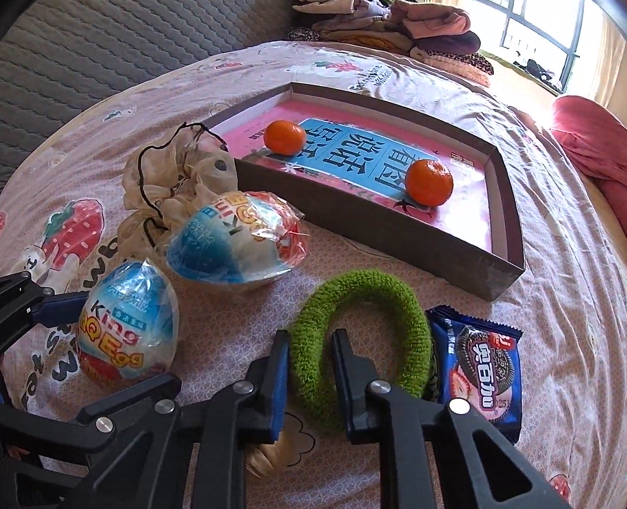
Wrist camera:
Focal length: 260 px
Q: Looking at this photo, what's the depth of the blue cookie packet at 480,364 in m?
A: Roughly 0.10 meters from the viewpoint.
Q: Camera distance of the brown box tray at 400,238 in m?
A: That's 0.16 meters.
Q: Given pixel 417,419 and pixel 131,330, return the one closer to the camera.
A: Pixel 417,419.
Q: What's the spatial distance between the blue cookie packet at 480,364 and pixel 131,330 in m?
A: About 0.16 meters, straight-line.
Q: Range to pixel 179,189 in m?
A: It's roughly 0.16 meters from the lens.
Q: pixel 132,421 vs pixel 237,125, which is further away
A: Pixel 237,125, I'd say.
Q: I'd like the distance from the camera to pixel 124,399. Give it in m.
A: The depth is 0.07 meters.
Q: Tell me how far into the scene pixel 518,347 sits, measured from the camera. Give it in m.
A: About 0.13 meters.
